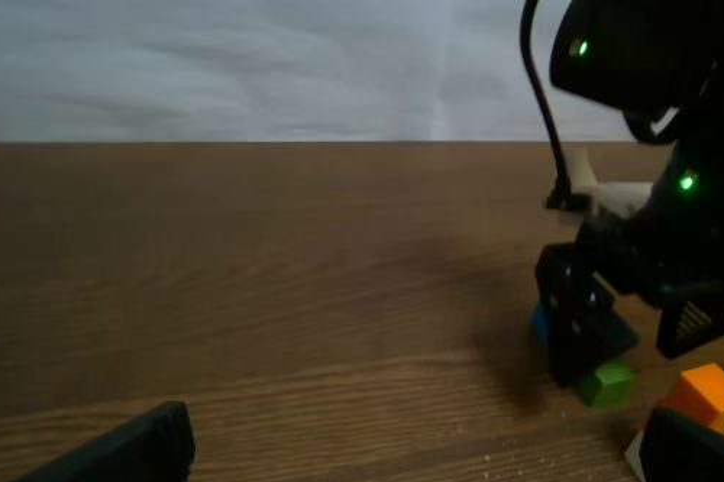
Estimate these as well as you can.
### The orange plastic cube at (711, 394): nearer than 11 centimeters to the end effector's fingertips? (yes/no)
No

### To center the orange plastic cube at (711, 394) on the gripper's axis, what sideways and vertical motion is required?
Right: 15.0 centimeters / down: 9.8 centimeters

